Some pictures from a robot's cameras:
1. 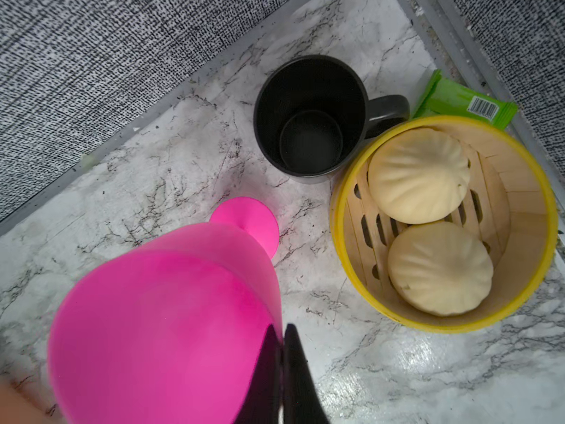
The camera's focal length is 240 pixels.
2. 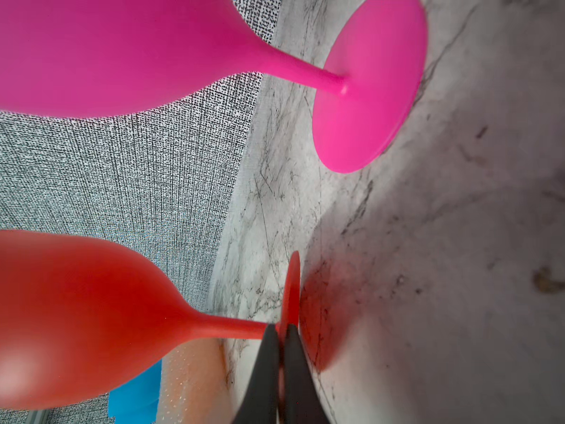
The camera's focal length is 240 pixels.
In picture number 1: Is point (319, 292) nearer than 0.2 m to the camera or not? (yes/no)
no
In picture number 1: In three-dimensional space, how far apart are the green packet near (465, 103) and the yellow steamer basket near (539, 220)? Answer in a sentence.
The yellow steamer basket near (539, 220) lies at a distance from the green packet near (465, 103) of about 0.114 m.
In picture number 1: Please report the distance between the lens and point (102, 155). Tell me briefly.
The range from the camera to point (102, 155) is 0.292 m.
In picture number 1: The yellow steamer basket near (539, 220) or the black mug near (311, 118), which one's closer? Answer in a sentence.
Weighing the black mug near (311, 118) against the yellow steamer basket near (539, 220) for camera distance, the nearer is the yellow steamer basket.
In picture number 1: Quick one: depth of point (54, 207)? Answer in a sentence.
Seen from the camera, point (54, 207) lies at a depth of 0.308 m.
